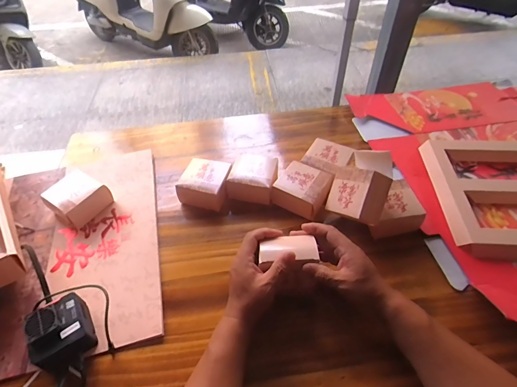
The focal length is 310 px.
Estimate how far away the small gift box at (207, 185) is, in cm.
62.5
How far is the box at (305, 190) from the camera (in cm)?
60.2
